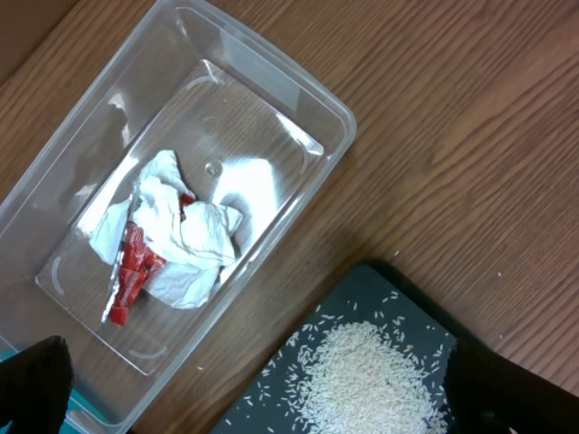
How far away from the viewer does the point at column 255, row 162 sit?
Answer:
38.5 cm
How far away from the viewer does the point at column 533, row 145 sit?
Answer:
38.7 cm
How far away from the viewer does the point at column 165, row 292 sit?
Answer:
36.1 cm
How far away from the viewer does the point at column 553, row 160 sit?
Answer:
38.7 cm
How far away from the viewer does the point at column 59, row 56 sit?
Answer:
38.7 cm
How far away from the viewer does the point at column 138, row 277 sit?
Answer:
35.1 cm
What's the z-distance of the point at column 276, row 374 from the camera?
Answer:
37.9 cm
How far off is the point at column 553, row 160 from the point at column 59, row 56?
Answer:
50.1 cm
